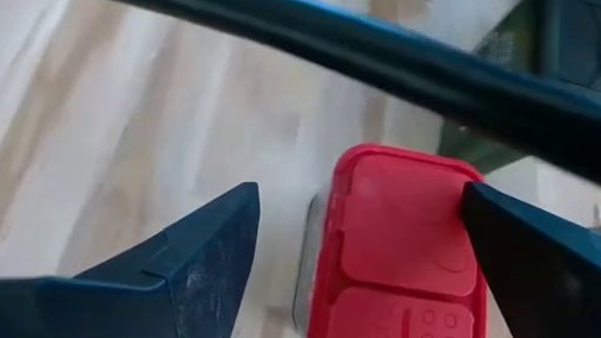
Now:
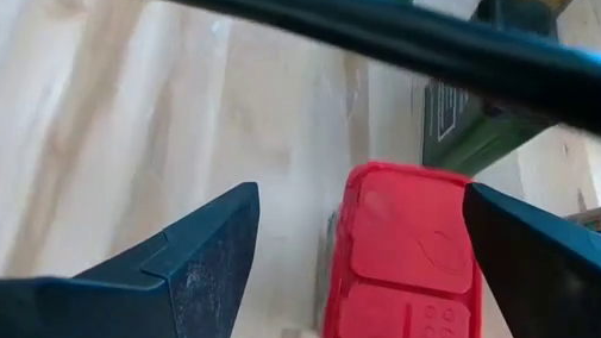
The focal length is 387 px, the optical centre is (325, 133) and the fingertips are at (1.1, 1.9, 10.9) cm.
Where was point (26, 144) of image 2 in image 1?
[14, 68]
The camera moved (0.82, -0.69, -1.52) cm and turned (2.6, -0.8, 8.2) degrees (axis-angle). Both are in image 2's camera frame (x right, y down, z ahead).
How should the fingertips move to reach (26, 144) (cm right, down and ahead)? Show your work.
Same point in image 1: (14, 68)
Lens distortion: small, but there's too little parallax to triangulate reliably
Estimated depth ~ 20.7 cm
Right of the camera ~ -16.2 cm
Down from the camera ~ 0.6 cm
Offset = (right, down, depth) - fingertips = (-16.2, 0.6, 20.7) - (1.1, 1.9, 10.9) = (-17.3, -1.3, 9.8) cm
Between the fingers? no
